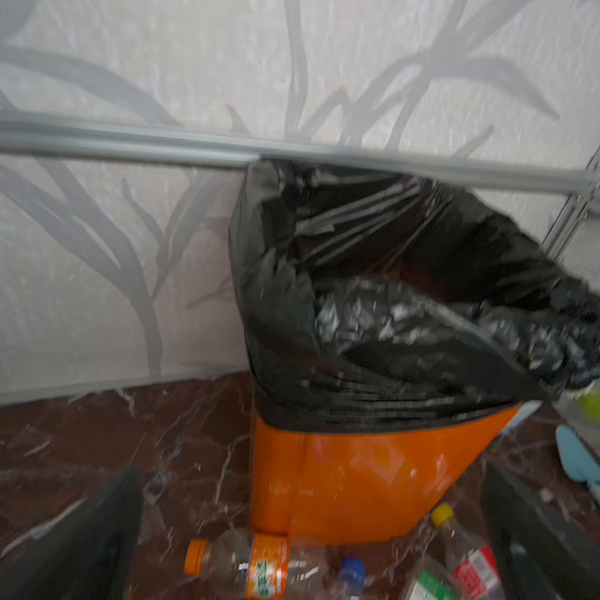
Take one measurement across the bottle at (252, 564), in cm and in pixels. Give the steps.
Actual span ≈ 15.8 cm
Opposite edges: (184, 564), (326, 564)
Span in pixels = 326 - 184 = 142 px
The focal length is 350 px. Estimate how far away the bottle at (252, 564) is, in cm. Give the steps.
Depth = focal length · actual span / span in pixels = 350 · 15.8 / 142 = 38.9 cm
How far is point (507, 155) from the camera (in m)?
0.61
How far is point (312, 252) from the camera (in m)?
0.49
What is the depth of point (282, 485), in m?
0.35
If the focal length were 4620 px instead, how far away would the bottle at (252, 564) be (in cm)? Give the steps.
Depth = focal length · actual span / span in pixels = 4620 · 15.8 / 142 = 514.1 cm
